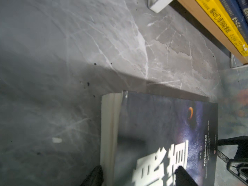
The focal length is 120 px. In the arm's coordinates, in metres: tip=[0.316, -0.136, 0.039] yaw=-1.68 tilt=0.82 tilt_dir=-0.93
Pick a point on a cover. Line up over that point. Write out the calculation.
Cover: at (161, 127)
Where the gripper would land: (141, 172)
Error right in the image ≈ 0.018 m
Error up in the image ≈ 0.033 m
Image right, in the arm's axes = (cos(yaw), sin(yaw)) = (cos(-1.68), sin(-1.68)) = (-0.109, -0.994)
Image up, in the arm's axes = (-sin(yaw), cos(yaw)) = (0.994, -0.109)
Move = error right × image right + error up × image up = 0.018 × (-0.109, -0.994) + 0.033 × (0.994, -0.109) = (0.031, -0.021) m
New position = tip + move = (0.316, -0.136) + (0.031, -0.021) = (0.347, -0.157) m
Length of the move = √(0.031² + (-0.021)²) = 0.037 m
Already lined up (within 0.02 m)? 0.037 ≥ 0.02, so no
